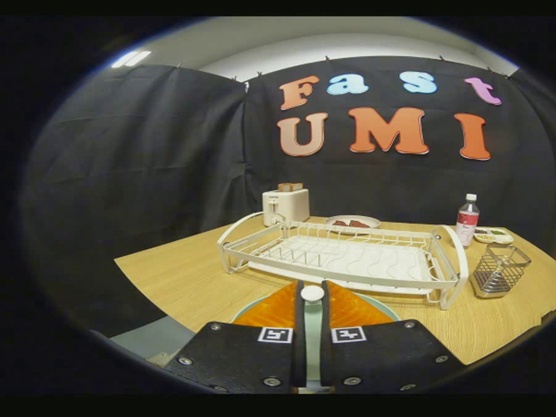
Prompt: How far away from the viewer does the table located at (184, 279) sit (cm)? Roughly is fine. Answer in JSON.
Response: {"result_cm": 37}

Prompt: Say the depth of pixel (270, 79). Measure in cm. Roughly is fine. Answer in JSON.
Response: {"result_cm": 106}

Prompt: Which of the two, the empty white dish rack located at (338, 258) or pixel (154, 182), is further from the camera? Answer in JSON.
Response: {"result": "pixel (154, 182)"}

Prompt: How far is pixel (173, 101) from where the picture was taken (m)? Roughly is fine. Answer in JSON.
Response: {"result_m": 0.84}

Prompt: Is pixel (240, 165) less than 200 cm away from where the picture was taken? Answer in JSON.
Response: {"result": true}

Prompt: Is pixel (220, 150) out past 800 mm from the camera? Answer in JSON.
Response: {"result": true}

